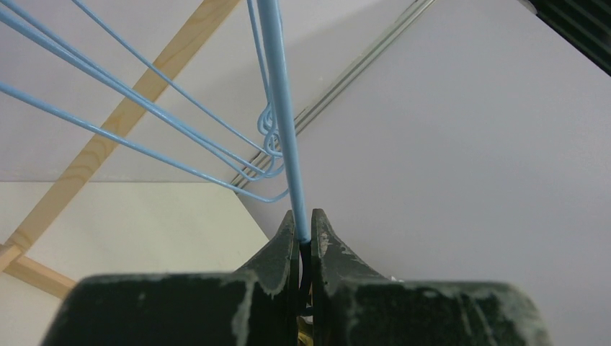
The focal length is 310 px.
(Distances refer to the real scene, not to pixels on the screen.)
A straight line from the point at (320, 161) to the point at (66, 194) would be 67.3 centimeters long.
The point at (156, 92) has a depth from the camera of 31.7 centimeters.
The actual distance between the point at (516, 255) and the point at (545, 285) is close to 9.0 centimeters.
